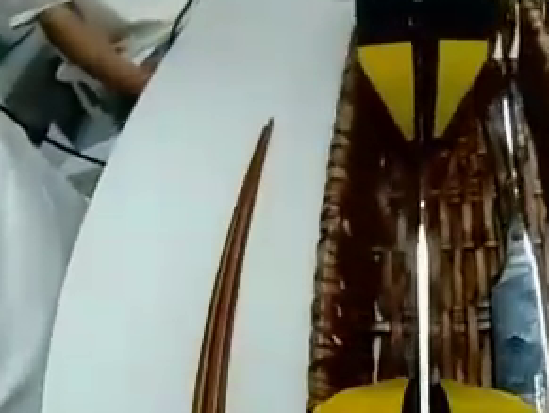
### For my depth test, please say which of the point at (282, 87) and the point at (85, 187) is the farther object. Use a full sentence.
In this photo, of the point at (282, 87) and the point at (85, 187), the more distant one is the point at (85, 187).

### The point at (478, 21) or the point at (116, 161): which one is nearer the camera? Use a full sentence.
Between the point at (478, 21) and the point at (116, 161), the one closer to the camera is the point at (478, 21).

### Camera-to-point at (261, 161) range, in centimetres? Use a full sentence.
The camera is separated from the point at (261, 161) by 22.9 centimetres.

